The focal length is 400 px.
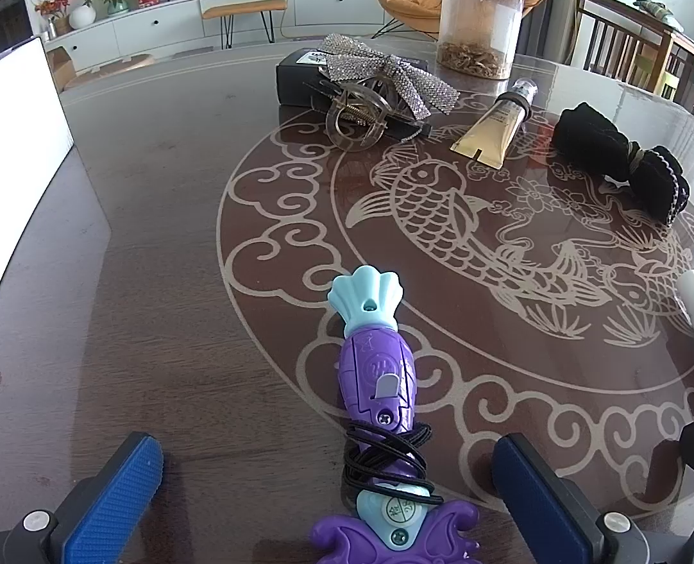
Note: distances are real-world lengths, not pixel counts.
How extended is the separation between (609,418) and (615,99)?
49.5 cm

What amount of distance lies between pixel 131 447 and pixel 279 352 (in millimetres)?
60

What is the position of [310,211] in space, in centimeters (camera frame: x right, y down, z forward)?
(-1.7, -3.3, 18.4)

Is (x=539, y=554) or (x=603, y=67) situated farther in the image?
(x=603, y=67)

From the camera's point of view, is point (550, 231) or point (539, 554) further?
point (550, 231)

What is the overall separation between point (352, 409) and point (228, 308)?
6.7 centimetres

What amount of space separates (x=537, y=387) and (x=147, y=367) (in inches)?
5.50

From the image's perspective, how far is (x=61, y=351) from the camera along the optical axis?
127 mm

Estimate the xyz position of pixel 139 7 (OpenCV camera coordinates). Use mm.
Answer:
(-1321, -1895, 1901)

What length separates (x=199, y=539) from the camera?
0.291ft

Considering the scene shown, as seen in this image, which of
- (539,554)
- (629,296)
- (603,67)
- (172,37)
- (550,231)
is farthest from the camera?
(172,37)

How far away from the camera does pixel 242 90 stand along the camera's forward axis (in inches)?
11.73

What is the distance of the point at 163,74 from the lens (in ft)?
1.159

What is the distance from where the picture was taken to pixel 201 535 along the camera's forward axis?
0.293 feet

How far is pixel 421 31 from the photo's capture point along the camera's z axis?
1.648 metres

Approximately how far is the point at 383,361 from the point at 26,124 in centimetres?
25.7

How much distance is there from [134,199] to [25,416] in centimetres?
12.9

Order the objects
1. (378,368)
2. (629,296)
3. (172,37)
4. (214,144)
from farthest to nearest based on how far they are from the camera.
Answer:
(172,37) → (214,144) → (629,296) → (378,368)

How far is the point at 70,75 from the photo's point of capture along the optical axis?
1954mm

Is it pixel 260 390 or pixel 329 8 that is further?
pixel 329 8

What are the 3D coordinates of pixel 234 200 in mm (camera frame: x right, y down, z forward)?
(-56, -42, 190)

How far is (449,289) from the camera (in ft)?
0.508

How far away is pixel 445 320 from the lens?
0.144m
